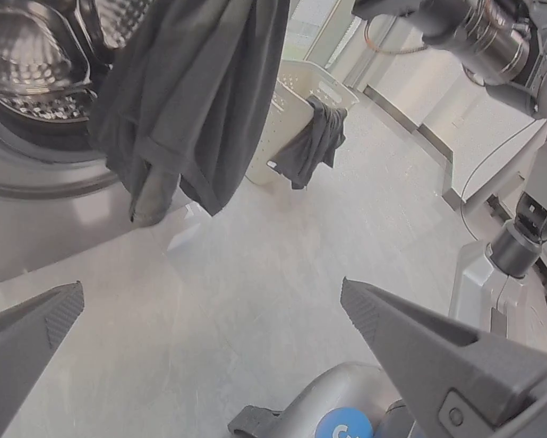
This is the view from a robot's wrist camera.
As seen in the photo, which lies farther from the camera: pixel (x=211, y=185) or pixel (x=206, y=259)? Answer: pixel (x=206, y=259)
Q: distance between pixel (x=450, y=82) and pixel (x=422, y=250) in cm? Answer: 158.4 centimetres
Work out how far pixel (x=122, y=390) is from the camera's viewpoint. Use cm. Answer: 44.9 centimetres
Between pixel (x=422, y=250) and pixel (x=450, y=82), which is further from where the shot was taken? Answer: pixel (x=450, y=82)
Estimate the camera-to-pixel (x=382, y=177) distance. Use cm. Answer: 151.8 centimetres
